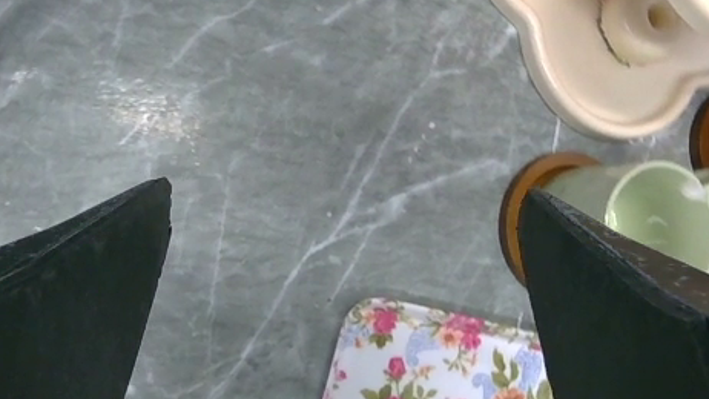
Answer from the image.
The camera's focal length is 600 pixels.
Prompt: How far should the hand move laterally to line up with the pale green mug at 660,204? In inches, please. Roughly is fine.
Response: To line the gripper up with the pale green mug at 660,204, it needs to move 8 inches to the right.

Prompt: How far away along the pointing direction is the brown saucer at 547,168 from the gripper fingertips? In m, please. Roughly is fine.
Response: The approach depth from the fingertips to the brown saucer at 547,168 is about 0.17 meters.

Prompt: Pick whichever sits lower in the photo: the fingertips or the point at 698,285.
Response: In the photo, the point at 698,285 appears lower than the fingertips.

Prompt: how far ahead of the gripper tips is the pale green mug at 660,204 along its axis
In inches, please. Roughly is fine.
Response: Along the tool axis, the pale green mug at 660,204 sits beyond the tool tip by 5 inches.

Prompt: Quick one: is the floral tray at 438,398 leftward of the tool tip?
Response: no

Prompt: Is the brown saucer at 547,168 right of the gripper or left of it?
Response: Compared with the jaws, the brown saucer at 547,168 is off to the right.

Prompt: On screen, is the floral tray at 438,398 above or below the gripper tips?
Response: The floral tray at 438,398 appears below the gripper tips in the shot.

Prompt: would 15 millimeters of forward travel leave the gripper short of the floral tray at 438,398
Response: yes

